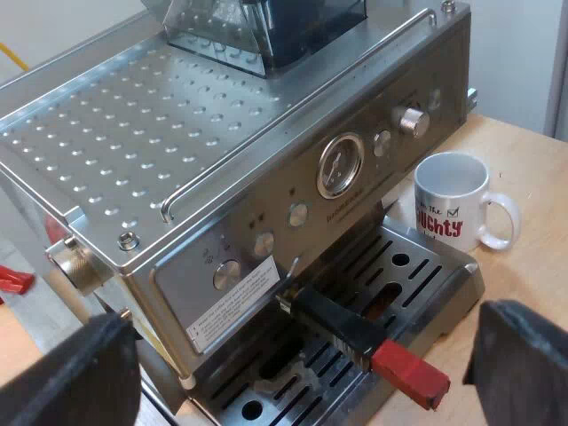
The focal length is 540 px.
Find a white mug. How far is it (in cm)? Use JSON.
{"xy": [456, 201], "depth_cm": 58.0}
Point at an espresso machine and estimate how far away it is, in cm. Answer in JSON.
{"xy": [222, 151], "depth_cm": 31.3}
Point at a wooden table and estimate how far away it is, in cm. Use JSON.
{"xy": [532, 266], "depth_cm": 60.9}
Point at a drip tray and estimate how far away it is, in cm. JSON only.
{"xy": [426, 275], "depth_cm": 55.5}
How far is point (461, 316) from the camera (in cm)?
56.1
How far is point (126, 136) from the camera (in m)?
0.34
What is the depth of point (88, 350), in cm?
9.6
